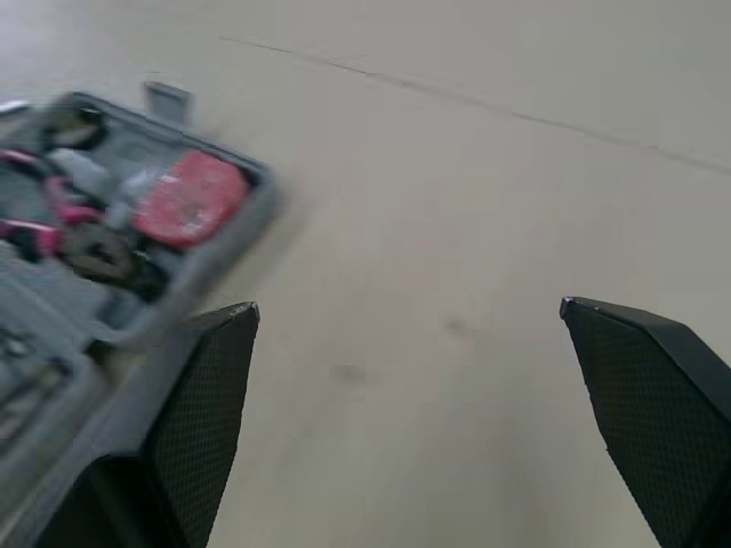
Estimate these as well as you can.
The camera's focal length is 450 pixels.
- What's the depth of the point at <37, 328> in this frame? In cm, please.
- 21.2 centimeters
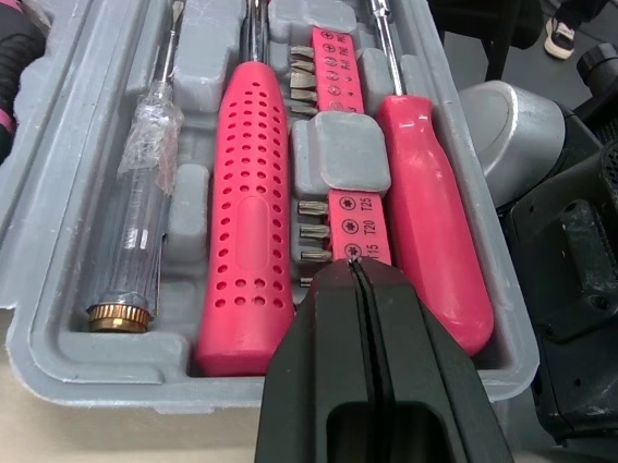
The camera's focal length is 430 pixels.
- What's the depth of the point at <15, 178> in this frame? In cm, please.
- 10.3 centimeters
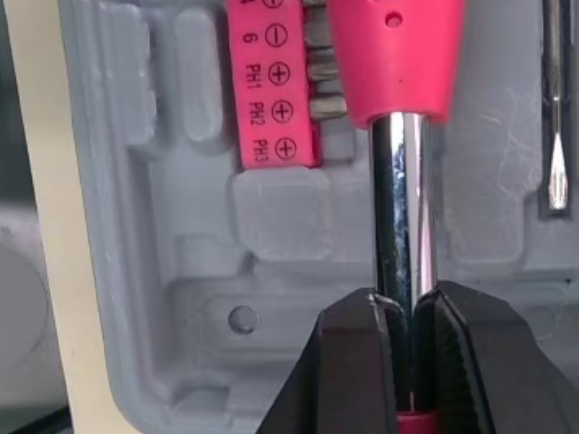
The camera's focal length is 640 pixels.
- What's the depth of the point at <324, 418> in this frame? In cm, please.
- 6.4 centimeters
